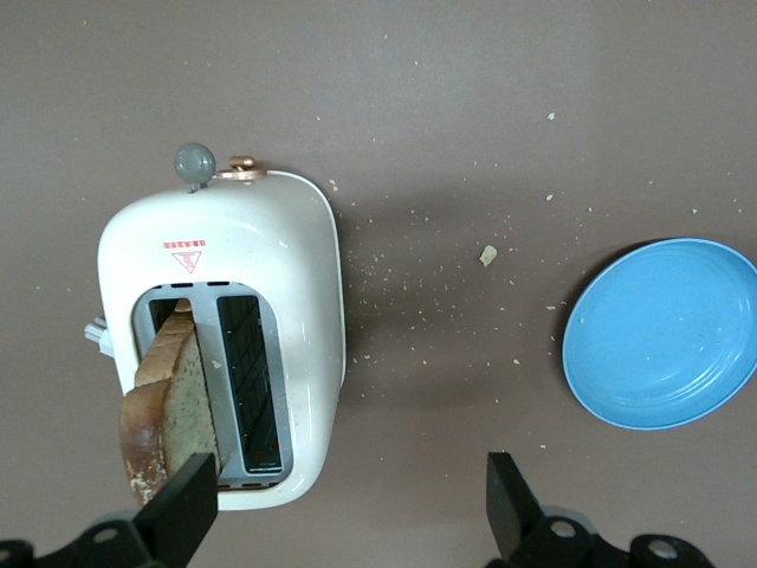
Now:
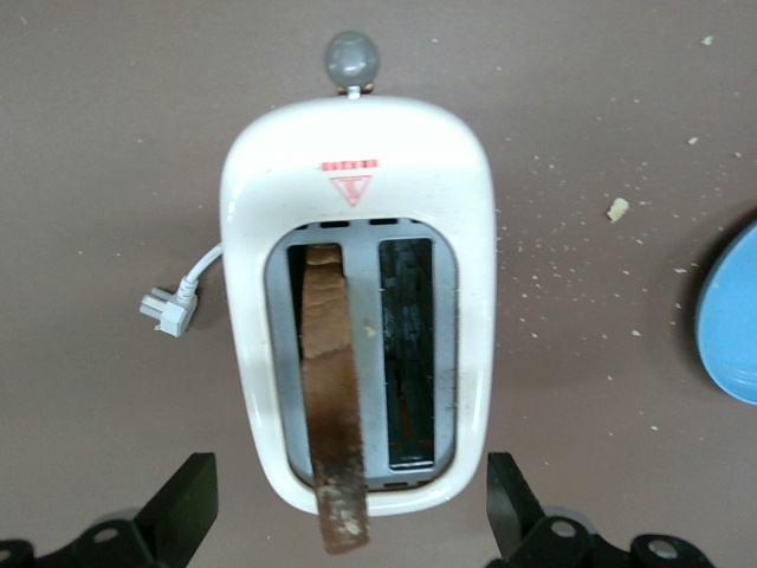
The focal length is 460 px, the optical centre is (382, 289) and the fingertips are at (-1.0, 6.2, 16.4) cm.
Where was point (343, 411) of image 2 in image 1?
[146, 427]
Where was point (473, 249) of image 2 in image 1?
[285, 304]
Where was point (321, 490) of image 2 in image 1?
[132, 481]
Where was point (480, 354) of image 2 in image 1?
[305, 383]
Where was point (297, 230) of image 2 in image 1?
[154, 289]
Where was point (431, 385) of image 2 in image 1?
[274, 406]
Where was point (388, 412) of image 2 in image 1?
[244, 427]
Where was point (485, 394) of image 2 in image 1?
[319, 414]
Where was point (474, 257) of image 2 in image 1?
[287, 310]
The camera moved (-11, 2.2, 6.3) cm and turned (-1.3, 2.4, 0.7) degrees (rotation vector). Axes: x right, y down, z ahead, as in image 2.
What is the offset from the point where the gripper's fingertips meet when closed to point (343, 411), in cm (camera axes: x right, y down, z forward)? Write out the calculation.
In image 1: (146, 427)
Lens distortion: small
With the camera's turn undone = (146, 427) rotated by (1.3, -2.4, -0.7) degrees = (124, 422)
Disparity in x = 124 - 343 = -219 px
Pixels from centre = 124 - 382 = -258 px
Depth = (focal length * move right - pixels from centre * move ahead) / disparity = (460 * (-11) - (-258) * 6.3) / (-219) = (-5060 - (-1625.4)) / (-219) = -3434.6 / (-219) = 15.7 cm
Right of the camera = (x - centre x) * depth / focal length = (343 - 382) * 15.7 / 460 = -1.3 cm
Down from the camera = (y - centre y) * depth / focal length = (411 - 289) * 15.7 / 460 = 4.2 cm
Offset = (right, down, depth) - fingertips = (-1.3, 4.2, 15.7) - (-1.0, 6.2, 16.4) = (-0.3, -2.0, -0.7) cm
Would the fingertips close on that exact spot? no
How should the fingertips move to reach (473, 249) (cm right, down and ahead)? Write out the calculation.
In image 1: (285, 304)
Lens distortion: small
With the camera's turn undone = (285, 304) rotated by (1.3, -2.4, -0.7) degrees = (265, 295)
Disparity in x = 265 - 473 = -208 px
Pixels from centre = 265 - 382 = -117 px
Depth = (focal length * move right - pixels from centre * move ahead) / disparity = (460 * (-11) - (-117) * 6.3) / (-208) = (-5060 - (-737.1)) / (-208) = -4322.9 / (-208) = 20.8 cm
Right of the camera = (x - centre x) * depth / focal length = (473 - 382) * 20.8 / 460 = 4.1 cm
Down from the camera = (y - centre y) * depth / focal length = (249 - 289) * 20.8 / 460 = -1.8 cm
Offset = (right, down, depth) - fingertips = (4.1, -1.8, 20.8) - (-1.0, 6.2, 16.4) = (5.1, -8.0, 4.4) cm
Would the fingertips close on that exact spot? no
